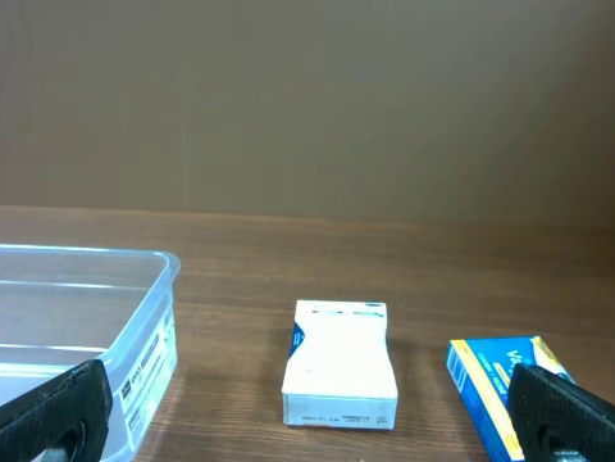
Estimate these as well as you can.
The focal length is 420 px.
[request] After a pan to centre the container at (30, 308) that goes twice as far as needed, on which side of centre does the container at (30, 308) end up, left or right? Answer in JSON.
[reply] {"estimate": "right"}
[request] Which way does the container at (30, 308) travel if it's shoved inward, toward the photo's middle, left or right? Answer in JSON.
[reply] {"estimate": "right"}
